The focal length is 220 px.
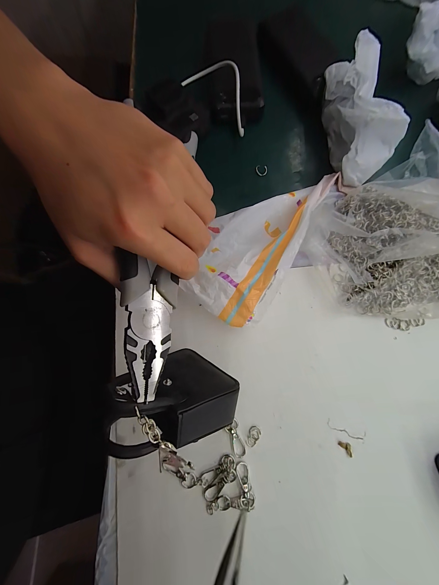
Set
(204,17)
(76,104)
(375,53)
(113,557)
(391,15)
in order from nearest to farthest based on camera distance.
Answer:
(76,104)
(113,557)
(375,53)
(391,15)
(204,17)

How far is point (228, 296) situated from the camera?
0.241 meters

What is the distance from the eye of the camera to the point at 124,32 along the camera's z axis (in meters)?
0.741

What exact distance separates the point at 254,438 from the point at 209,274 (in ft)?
0.603

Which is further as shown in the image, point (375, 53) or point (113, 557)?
point (375, 53)

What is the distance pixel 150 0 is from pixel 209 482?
1018 mm

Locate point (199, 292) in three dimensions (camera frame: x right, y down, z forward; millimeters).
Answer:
(-22, 0, 241)

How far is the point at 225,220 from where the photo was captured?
0.825 feet

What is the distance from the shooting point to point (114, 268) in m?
0.151

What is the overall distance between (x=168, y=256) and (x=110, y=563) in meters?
0.312

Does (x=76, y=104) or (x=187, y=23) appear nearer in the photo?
(x=76, y=104)

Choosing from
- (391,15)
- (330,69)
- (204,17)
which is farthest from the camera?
(204,17)

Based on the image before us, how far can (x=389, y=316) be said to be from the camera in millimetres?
262

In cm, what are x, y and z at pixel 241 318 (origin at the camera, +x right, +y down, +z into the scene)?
(2.3, 2.8, 24.0)

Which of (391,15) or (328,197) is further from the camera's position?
(391,15)

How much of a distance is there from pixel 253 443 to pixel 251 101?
1.372 feet

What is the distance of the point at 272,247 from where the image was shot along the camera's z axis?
0.242 metres

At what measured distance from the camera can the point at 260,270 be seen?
9.60 inches

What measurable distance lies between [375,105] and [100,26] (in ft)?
3.266

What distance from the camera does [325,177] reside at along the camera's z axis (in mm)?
270

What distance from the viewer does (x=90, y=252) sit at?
13.5cm

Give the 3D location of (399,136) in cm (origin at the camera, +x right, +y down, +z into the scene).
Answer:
(20.3, -17.5, 24.9)

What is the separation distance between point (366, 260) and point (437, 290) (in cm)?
8.7
